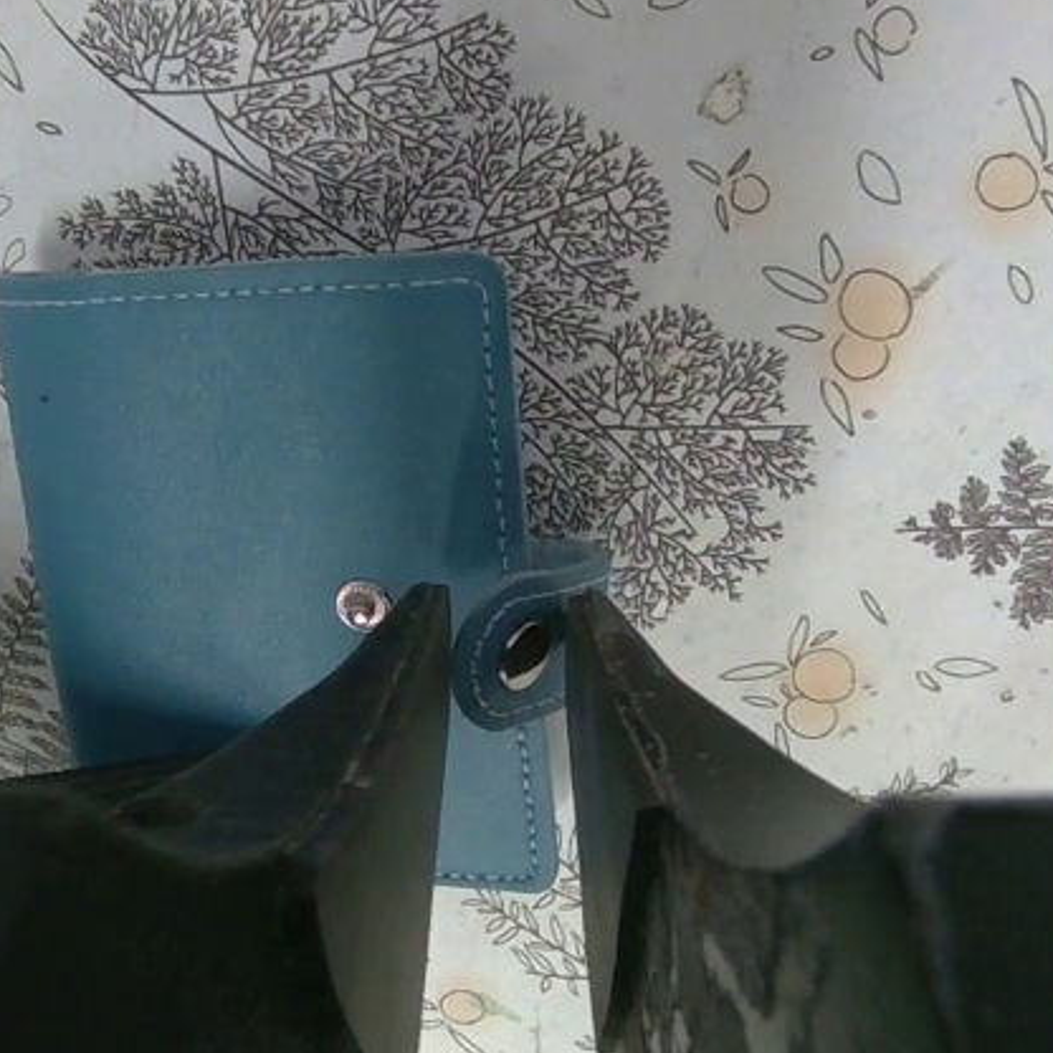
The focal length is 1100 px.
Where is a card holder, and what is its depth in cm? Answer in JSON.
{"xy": [259, 403], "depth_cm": 15.4}
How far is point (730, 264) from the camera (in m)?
0.16
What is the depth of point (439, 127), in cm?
15.9
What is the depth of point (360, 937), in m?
0.07
